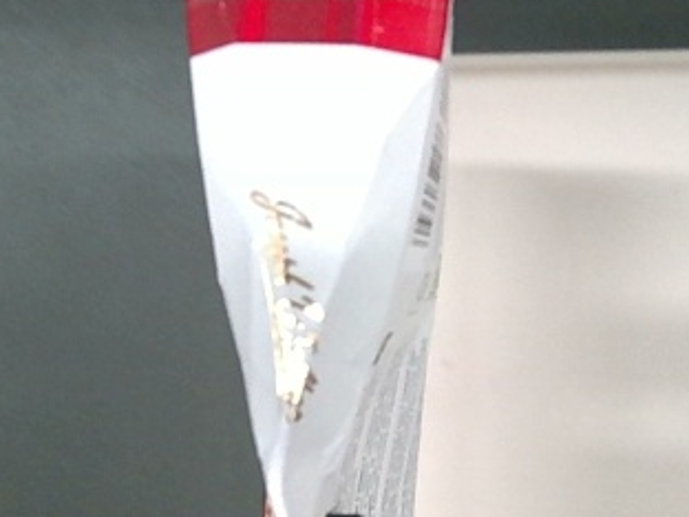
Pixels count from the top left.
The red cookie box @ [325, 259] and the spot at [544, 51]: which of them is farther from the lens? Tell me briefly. I'd go with the spot at [544, 51].
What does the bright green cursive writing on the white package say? The cursive writing is actually gold rather than green, and glare makes it too hard to read.
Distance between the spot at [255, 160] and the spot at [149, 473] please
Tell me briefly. It's about 0.290 m.
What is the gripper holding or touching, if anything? The package is close to the camera, but no jaws can be clearly seen, so I can't tell whether the gripper is holding or touching it.
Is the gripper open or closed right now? I can't tell, because the gripper's jaws aren't clearly visible in this photo.
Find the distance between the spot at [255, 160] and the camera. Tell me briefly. I'd estimate 0.129 m.
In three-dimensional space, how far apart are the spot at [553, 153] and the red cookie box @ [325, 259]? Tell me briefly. roughly 0.246 m
